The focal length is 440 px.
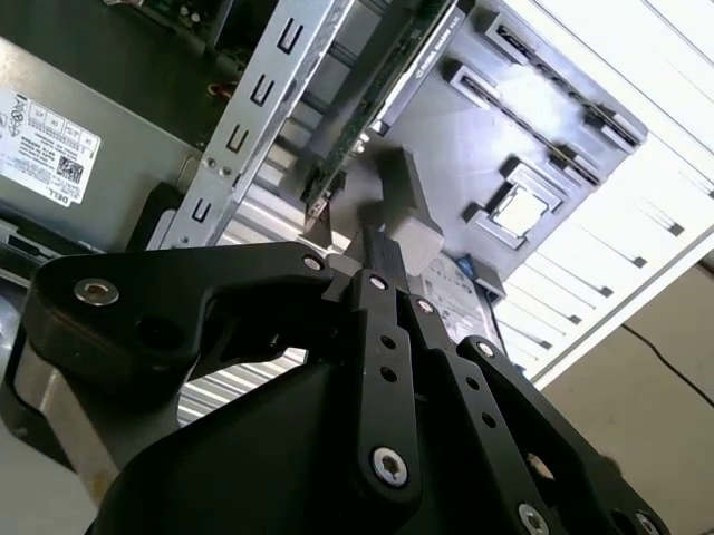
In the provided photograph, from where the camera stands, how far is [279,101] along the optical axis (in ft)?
0.55

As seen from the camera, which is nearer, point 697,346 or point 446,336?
point 446,336

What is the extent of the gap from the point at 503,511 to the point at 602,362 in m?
1.76

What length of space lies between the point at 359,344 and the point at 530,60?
29.0cm

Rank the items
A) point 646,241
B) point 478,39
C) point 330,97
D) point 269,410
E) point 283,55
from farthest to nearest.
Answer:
1. point 646,241
2. point 330,97
3. point 478,39
4. point 283,55
5. point 269,410

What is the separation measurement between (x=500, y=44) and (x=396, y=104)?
0.09m

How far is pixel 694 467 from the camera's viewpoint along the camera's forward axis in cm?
189.6

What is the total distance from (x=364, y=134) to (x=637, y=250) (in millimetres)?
285

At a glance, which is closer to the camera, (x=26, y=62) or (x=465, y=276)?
(x=26, y=62)

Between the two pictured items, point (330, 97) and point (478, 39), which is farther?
point (330, 97)

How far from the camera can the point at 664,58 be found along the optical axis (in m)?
0.31

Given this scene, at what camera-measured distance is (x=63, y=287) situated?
68 mm

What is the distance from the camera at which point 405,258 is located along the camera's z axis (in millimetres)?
236

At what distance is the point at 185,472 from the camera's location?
0.06m

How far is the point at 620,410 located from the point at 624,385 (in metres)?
0.15

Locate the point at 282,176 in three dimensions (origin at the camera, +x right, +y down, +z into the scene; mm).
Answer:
(-60, -74, 364)

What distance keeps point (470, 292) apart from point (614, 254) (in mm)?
152

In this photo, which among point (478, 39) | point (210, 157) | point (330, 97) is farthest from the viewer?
point (330, 97)

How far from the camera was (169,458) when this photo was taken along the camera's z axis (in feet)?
0.18

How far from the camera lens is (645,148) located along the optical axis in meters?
0.35

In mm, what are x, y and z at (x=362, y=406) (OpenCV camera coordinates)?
(1, 22, 70)

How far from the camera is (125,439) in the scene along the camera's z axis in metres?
0.06

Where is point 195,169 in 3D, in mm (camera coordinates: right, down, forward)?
(-72, -44, 198)
